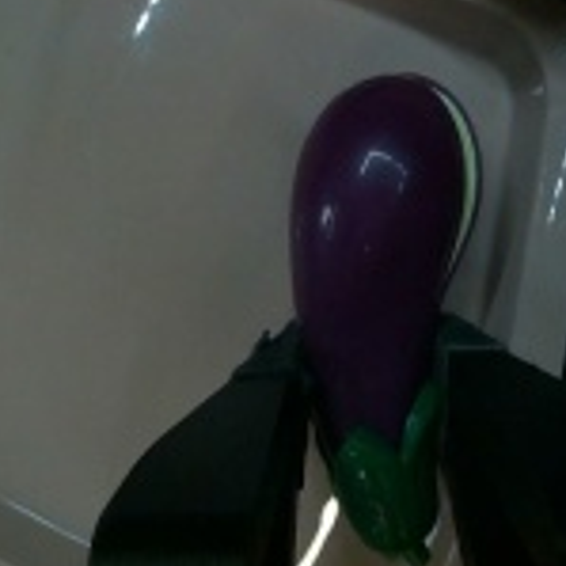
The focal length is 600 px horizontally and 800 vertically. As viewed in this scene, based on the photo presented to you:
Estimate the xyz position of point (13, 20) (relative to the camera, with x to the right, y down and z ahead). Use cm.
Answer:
(-7.4, -5.4, 16.9)

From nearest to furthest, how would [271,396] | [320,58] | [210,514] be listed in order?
[210,514] → [271,396] → [320,58]

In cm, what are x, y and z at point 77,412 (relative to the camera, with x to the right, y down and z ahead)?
(-5.6, 2.7, 17.0)

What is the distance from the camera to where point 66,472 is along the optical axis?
17.2cm

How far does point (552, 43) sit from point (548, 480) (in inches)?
3.25

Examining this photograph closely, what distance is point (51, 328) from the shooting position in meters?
0.171

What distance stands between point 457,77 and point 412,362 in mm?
57

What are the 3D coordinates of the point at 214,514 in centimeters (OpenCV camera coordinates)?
(-0.8, 2.2, 7.5)

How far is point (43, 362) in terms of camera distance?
173 millimetres

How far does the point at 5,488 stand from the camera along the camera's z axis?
17.7 centimetres

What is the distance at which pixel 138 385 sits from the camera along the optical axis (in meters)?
0.165

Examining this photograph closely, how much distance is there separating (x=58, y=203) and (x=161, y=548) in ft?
0.372

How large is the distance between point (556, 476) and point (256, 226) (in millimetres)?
94

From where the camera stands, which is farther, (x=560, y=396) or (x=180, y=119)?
(x=180, y=119)

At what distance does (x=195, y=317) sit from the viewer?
0.160 metres

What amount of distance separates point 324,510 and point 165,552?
0.276 ft

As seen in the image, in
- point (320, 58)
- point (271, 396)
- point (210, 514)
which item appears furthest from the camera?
point (320, 58)

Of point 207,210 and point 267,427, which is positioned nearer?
point 267,427

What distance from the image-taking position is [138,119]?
6.33 inches

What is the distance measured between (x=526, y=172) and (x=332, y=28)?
0.054 meters

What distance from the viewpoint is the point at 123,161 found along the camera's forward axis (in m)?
0.163

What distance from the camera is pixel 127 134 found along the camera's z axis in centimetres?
16.2

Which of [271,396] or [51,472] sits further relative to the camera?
[51,472]
